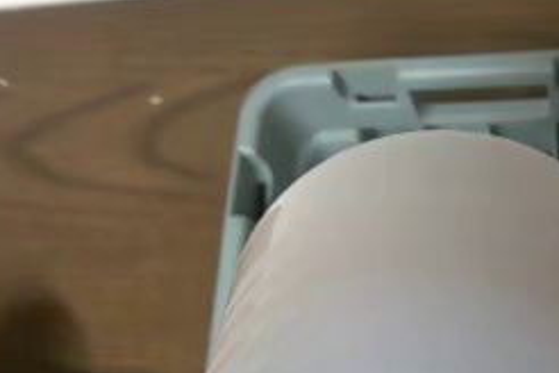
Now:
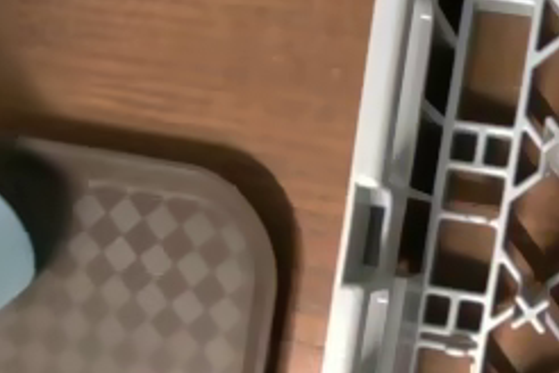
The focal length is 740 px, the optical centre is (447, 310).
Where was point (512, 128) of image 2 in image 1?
hidden
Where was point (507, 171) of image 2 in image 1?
hidden
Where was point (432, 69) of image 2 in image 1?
hidden
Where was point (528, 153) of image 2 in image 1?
hidden
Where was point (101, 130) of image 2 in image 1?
out of view
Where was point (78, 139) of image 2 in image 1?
out of view
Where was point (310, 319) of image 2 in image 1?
out of view
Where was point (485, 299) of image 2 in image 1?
out of view
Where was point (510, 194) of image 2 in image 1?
out of view
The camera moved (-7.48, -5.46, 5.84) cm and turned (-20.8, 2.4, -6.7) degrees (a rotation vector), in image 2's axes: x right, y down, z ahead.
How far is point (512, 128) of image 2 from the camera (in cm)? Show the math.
In image 1: hidden, so can't triangulate
Depth ≈ 29.0 cm
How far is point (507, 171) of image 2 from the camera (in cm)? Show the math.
In image 1: hidden, so can't triangulate
Depth ≈ 29.2 cm
